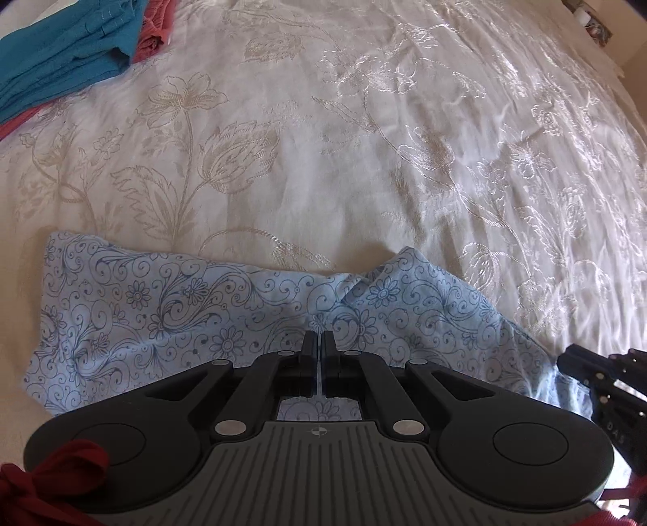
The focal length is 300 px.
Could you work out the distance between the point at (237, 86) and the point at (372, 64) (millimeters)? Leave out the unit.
127
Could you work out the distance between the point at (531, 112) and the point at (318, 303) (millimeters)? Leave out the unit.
345
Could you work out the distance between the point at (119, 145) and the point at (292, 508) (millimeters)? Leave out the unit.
247
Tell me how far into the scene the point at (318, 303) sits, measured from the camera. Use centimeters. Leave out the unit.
16.6
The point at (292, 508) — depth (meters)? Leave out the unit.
0.039
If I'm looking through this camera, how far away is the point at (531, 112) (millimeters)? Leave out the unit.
260
